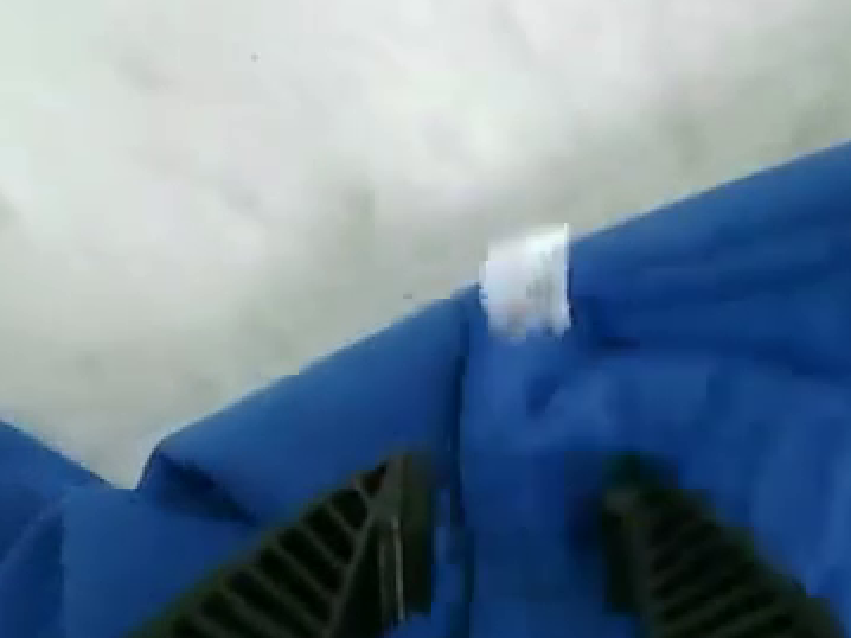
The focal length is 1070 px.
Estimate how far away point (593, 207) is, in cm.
16.6
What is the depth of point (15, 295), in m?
0.174
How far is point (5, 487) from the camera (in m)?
0.175
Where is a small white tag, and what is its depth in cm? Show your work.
Pixel: (522, 288)
Endpoints: (482, 282), (567, 282)
Apparent span = 567 - 482 = 85 px
Physical span ~ 1.1 cm
Depth = focal length * physical span / apparent span = 1070 * 1.1 / 85 = 13.8 cm
